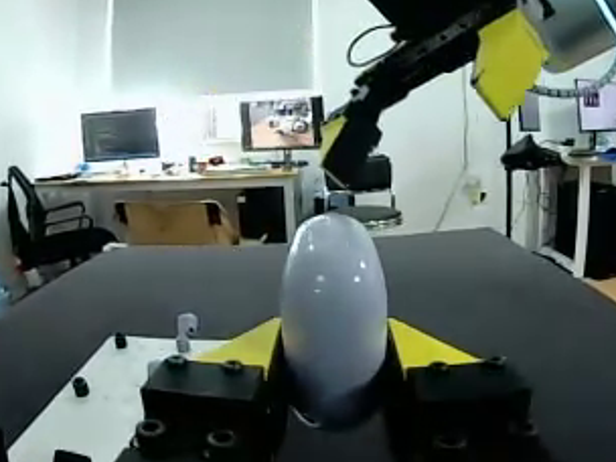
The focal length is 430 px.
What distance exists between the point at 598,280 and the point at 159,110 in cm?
304.4

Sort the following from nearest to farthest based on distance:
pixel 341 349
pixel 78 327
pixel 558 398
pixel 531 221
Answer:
pixel 341 349, pixel 558 398, pixel 78 327, pixel 531 221

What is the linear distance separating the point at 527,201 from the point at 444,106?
868mm

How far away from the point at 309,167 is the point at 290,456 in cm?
252.0

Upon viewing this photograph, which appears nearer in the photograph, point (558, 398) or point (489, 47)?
point (489, 47)

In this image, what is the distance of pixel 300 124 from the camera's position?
254.9 centimetres

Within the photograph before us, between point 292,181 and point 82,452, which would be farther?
point 292,181

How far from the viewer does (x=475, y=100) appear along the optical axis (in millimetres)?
2702

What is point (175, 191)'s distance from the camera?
2.26 meters

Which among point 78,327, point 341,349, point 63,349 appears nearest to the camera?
point 341,349

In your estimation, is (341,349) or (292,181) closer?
(341,349)

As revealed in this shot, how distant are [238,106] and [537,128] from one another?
192.6cm

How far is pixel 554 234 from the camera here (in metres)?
2.49

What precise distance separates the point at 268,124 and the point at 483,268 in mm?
2249

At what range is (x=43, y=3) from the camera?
86.43 inches

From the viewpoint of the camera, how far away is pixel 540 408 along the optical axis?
0.23m

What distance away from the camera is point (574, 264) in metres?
2.13

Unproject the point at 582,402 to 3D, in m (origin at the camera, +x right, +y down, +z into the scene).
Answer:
(0.178, 0.124, 0.227)

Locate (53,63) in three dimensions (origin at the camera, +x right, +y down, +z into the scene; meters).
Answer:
(-1.812, -1.084, 2.440)

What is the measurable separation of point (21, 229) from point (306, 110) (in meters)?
1.82

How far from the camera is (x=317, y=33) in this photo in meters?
2.65

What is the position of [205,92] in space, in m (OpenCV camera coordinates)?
(-0.714, -0.933, 2.764)

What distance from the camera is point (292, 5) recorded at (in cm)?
261.4
